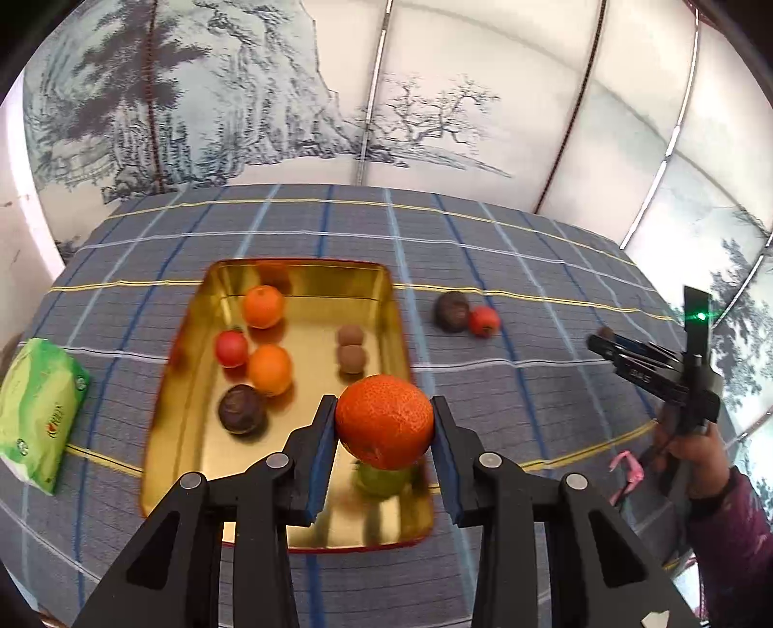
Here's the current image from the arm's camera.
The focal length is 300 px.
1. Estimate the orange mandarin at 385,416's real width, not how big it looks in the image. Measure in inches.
Around 1.3 inches across.
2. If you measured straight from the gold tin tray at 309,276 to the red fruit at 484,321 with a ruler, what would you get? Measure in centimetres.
Roughly 17.9 centimetres.
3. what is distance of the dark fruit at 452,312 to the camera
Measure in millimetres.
It's about 289 millimetres away.
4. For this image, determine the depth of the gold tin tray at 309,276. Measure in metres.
Around 0.281 metres.
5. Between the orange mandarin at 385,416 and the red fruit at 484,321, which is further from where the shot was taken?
The red fruit sits farther back.
